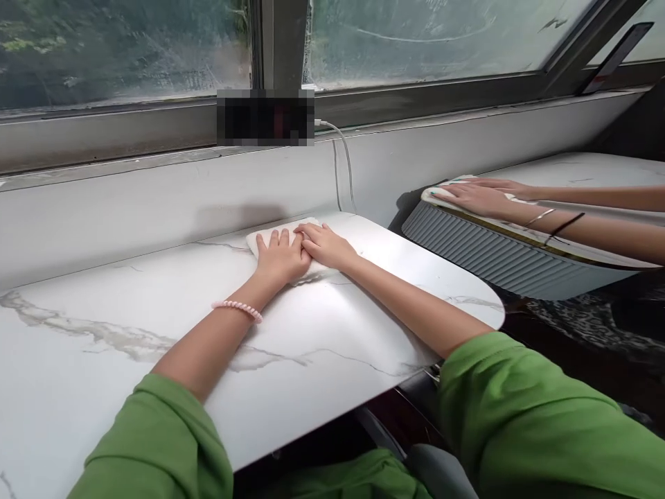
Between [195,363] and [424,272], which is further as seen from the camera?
[424,272]

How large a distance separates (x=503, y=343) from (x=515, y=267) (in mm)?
430

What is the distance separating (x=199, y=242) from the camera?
0.40 meters

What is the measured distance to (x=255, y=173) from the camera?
0.38m

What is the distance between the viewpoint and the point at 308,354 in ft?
0.88

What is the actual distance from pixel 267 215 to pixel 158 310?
1.068 ft

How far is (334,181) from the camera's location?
51.6 centimetres

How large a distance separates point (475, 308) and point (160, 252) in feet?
1.73

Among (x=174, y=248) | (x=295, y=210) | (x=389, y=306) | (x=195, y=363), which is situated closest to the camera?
(x=195, y=363)

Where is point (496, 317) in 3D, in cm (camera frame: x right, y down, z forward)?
(21.0, 12.4, 39.1)

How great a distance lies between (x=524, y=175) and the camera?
0.88 metres

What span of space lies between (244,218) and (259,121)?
26.8 centimetres

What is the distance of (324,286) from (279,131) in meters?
0.43

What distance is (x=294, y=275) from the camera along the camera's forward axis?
33.7 cm

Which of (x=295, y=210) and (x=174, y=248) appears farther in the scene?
(x=295, y=210)

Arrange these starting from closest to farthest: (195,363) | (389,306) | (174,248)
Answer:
1. (195,363)
2. (389,306)
3. (174,248)

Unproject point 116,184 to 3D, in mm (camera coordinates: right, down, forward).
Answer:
(-314, -132, 251)

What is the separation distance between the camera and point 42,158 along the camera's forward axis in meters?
0.23

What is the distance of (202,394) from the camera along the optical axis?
18.6cm

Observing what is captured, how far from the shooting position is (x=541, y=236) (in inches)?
23.02

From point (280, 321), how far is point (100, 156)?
1.521 feet

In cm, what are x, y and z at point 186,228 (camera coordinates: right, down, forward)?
(-27.6, -5.6, 37.0)
